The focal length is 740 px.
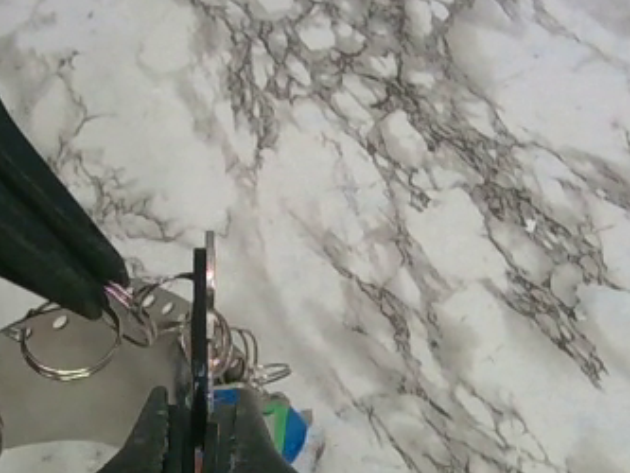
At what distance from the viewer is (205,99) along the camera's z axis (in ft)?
1.402

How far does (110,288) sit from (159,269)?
0.204 metres

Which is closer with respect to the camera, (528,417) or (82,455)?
(82,455)

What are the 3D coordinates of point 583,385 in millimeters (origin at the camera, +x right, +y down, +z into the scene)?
(124, 69, 349)

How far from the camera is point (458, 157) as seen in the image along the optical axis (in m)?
0.419

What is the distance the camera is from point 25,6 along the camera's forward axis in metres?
0.457

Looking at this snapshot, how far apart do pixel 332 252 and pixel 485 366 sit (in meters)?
0.092

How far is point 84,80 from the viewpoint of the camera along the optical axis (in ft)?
1.402

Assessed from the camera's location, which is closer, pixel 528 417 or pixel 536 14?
pixel 528 417

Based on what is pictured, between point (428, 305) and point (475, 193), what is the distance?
75 millimetres

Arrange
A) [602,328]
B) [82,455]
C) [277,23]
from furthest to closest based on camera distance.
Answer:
[277,23] > [602,328] > [82,455]

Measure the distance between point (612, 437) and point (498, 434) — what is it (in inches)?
2.01

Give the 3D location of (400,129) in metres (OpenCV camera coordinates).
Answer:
(0.046, -0.058, 0.427)

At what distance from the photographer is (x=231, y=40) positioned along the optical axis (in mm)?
454

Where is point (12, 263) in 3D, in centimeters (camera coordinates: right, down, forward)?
(-6.5, 0.6, 15.5)

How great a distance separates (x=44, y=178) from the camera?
14.9 cm

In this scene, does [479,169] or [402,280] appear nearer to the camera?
[402,280]

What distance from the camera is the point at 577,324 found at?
36.7 cm

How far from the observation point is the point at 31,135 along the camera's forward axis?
1.321ft

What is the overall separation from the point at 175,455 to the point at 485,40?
417 millimetres

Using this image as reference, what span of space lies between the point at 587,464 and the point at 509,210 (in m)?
0.136

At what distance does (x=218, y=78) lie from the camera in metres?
0.437

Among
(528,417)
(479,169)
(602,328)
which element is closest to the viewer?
(528,417)
